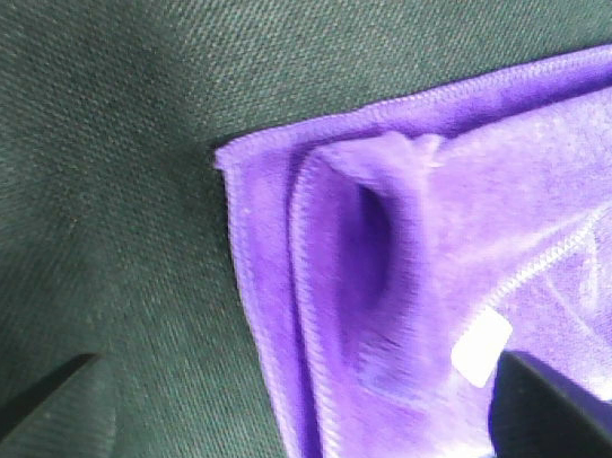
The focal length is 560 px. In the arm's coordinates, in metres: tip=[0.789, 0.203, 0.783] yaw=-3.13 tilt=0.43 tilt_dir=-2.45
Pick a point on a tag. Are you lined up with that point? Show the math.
Tag: pixel (479, 366)
Where the gripper would land: (244, 335)
Offset right in the picture ≈ 0.080 m
Offset up in the picture ≈ -0.014 m
Picture right, in the arm's axes = (cos(yaw), sin(yaw)) = (cos(-3.13), sin(-3.13)) = (-1.000, -0.012)
Picture up, in the arm's axes = (-sin(yaw), cos(yaw)) = (0.012, -1.000)
Move = offset right × picture right + offset up × picture up = 0.080 × (-1.000, -0.012) + (-0.014) × (0.012, -1.000) = (-0.080, 0.013) m
New position = tip + move = (0.789, 0.203) + (-0.080, 0.013) = (0.709, 0.216) m
Distance to move = √((-0.080)² + 0.013²) = 0.081 m
Lined up (within 0.02 m)? 0.081 ≥ 0.02, so no
